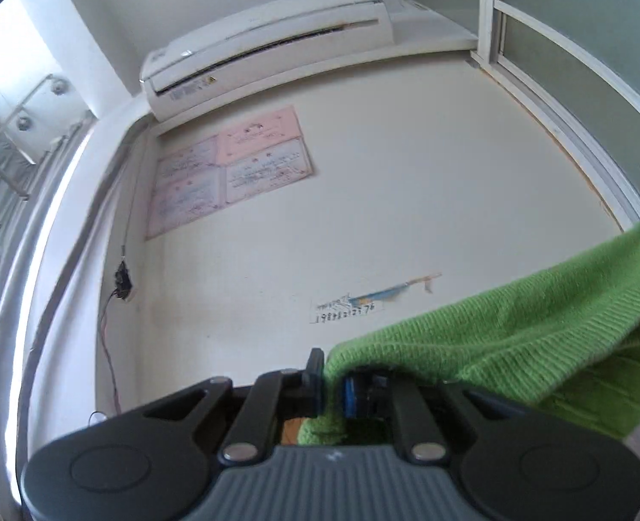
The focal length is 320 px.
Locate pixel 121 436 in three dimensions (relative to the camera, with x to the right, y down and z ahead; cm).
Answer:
(-4.7, 4.0, 5.5)

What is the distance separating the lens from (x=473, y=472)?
46mm

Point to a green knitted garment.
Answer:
(518, 330)

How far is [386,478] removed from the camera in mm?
49

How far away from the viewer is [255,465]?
5.4 centimetres

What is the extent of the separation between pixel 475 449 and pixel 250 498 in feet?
0.153

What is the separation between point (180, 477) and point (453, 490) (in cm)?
5.2

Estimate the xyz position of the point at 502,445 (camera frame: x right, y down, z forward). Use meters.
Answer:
(0.040, 0.040, 0.052)

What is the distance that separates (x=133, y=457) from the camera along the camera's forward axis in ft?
0.161

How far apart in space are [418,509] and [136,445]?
0.196 ft

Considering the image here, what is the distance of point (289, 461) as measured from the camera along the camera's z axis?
0.181 ft

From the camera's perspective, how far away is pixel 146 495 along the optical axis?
0.039 meters

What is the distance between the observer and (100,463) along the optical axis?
0.044m

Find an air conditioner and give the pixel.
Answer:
[266, 43]

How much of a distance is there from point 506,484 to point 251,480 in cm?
4.9

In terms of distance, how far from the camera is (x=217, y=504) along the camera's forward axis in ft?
0.135
